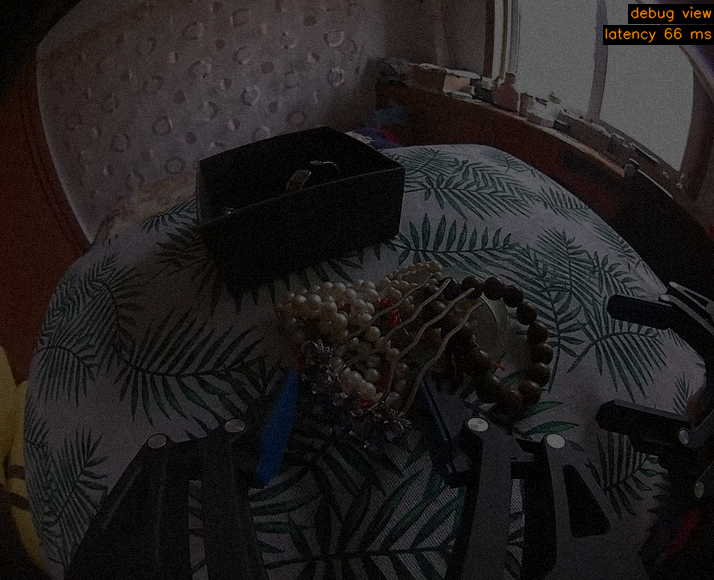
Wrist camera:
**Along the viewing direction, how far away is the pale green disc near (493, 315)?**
6.0 in

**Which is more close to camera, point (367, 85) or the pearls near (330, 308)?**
The pearls near (330, 308)

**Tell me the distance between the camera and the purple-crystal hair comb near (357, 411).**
4.3 in

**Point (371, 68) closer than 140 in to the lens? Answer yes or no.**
Yes

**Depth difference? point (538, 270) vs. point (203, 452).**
4.6 in

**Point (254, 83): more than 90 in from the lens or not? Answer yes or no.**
No

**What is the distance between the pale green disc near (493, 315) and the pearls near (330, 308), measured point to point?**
3.9 in

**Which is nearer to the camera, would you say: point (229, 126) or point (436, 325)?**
Point (436, 325)

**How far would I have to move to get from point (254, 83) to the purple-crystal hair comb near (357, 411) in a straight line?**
80.3 in

